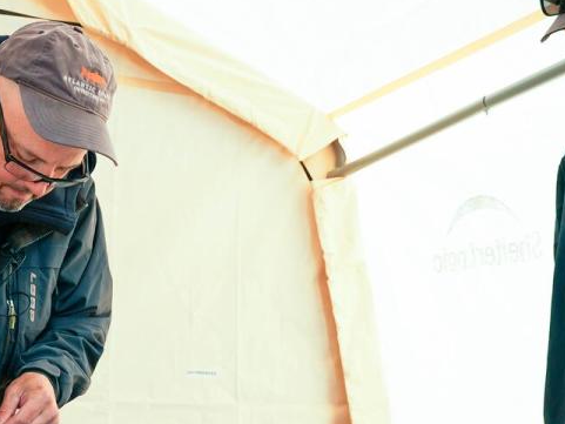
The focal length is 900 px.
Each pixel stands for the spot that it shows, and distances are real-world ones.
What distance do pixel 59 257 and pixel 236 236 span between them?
1577 mm

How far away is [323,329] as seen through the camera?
3384 millimetres

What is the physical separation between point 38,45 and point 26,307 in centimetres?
47

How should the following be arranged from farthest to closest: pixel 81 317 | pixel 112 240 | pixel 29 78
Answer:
pixel 112 240, pixel 81 317, pixel 29 78

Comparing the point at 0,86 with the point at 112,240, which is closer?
the point at 0,86

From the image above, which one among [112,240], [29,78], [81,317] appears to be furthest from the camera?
[112,240]

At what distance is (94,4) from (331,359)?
1.53 m

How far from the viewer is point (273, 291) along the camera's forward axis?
3304mm

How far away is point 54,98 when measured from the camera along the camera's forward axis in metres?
1.47

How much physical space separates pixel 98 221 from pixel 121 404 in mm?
1184

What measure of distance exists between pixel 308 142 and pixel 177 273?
708mm

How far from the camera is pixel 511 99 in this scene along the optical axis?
2.71 m

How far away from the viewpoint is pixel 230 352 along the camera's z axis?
3164 mm

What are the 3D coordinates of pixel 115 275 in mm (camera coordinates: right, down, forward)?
(-560, 213, 2994)

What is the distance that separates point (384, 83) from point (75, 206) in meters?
1.66

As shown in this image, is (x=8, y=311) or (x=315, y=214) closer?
(x=8, y=311)

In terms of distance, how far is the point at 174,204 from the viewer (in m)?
3.14

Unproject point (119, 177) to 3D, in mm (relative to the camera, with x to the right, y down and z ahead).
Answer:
(-555, -115, 3049)

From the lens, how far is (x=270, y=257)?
331cm

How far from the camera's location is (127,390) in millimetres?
2932

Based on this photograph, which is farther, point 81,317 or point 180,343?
point 180,343

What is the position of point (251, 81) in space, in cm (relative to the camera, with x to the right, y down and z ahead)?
(-11, -46, 322)

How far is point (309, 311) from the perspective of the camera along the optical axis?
11.1 ft
